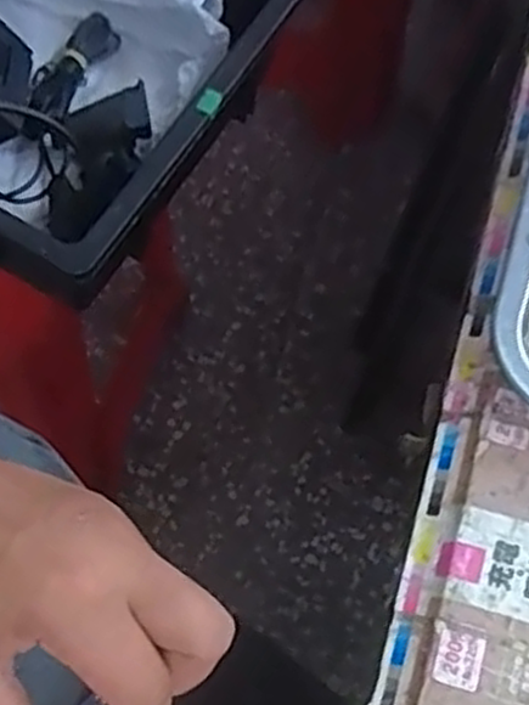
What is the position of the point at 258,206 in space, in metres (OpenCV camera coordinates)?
(-0.013, -0.186, 1.287)

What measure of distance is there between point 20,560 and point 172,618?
50 mm

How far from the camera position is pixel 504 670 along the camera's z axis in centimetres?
31.3

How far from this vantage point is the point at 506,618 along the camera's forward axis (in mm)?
323

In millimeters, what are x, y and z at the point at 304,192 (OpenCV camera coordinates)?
(50, -207, 1326)

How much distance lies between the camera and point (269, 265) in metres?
1.243

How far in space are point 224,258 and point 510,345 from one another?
0.911 m

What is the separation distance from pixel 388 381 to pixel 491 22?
579 millimetres

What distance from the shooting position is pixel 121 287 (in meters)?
1.199

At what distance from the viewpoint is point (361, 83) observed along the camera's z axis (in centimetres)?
127.4

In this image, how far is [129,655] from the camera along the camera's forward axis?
26.0 cm

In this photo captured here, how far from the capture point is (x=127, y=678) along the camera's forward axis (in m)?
0.258

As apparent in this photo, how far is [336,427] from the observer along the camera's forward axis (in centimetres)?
111.6

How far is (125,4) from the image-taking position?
2.499 ft

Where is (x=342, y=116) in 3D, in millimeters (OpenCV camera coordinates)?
(96, -298, 1302)

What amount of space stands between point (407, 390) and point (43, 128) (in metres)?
0.566

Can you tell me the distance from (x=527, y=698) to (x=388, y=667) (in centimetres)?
4.8
